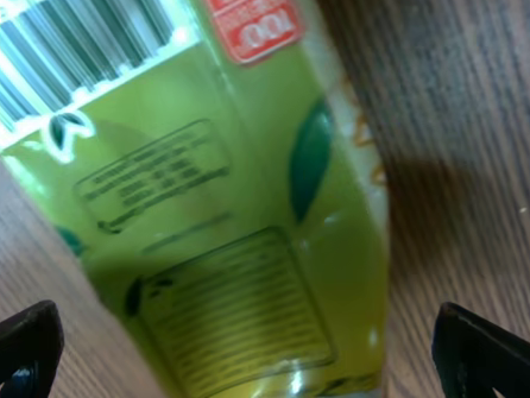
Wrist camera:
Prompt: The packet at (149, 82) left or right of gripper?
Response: left

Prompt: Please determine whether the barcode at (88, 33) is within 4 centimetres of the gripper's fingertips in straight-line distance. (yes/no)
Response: no

